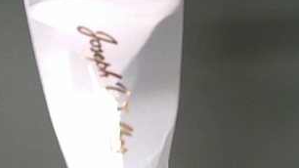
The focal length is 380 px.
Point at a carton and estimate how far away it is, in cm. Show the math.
Pixel: (107, 52)
Edges: (39, 70), (179, 60)
Apparent size = √((179 - 39)² + (70 - 60)²) = 140 px
Physical size ≈ 3.7 cm
Distance = focal length × physical size / apparent size = 380 × 3.7 / 140 = 10.0 cm
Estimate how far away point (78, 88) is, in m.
0.097
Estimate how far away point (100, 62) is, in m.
0.097
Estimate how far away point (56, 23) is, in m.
0.098
